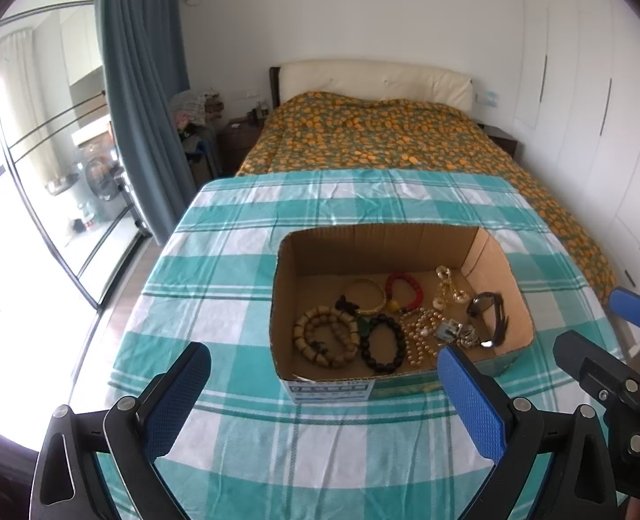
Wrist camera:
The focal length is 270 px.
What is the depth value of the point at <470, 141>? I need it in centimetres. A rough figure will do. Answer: About 162 cm
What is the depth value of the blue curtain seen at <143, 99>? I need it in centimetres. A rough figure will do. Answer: About 117 cm
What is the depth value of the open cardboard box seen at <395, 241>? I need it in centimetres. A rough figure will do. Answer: About 37 cm
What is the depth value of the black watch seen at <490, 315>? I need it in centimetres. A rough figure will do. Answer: About 32 cm
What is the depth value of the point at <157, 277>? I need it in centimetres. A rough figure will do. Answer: About 44 cm
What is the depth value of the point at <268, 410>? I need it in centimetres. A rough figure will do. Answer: About 27 cm
